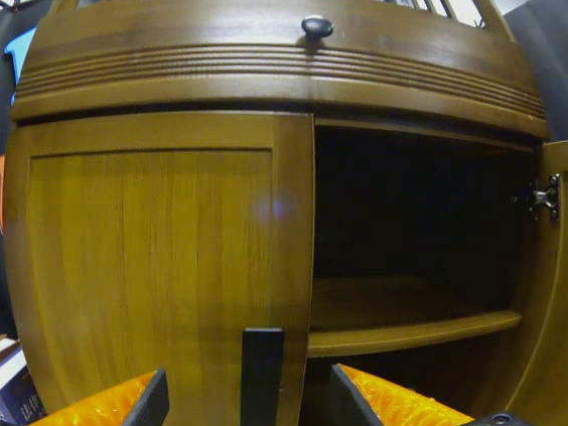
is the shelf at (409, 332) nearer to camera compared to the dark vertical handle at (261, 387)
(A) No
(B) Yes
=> A
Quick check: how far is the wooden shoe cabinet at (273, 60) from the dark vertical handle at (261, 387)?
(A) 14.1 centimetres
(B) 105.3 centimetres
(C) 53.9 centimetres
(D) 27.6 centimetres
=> D
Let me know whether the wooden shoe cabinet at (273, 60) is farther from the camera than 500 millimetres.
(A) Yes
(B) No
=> B
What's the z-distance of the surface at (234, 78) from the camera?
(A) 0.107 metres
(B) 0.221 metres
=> B
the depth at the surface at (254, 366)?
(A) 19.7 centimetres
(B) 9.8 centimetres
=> A
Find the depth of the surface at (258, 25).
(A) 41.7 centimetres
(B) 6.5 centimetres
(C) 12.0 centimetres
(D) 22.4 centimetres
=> D
